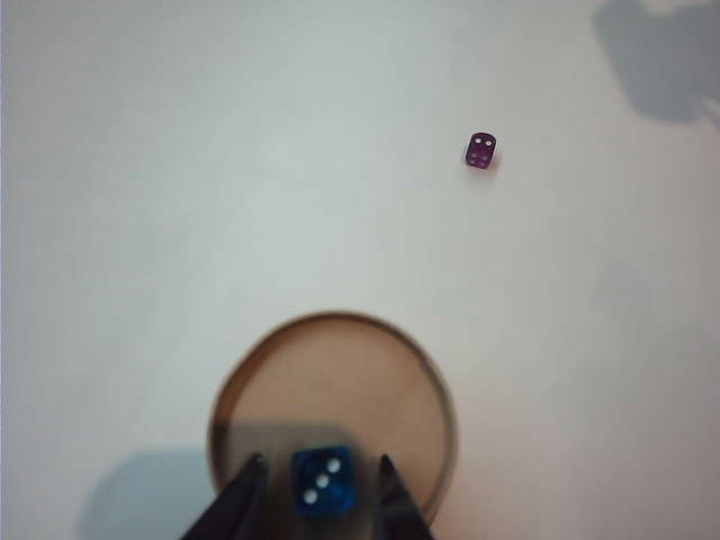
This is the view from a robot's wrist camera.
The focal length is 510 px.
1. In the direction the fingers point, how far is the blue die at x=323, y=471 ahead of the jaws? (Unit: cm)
0.7 cm
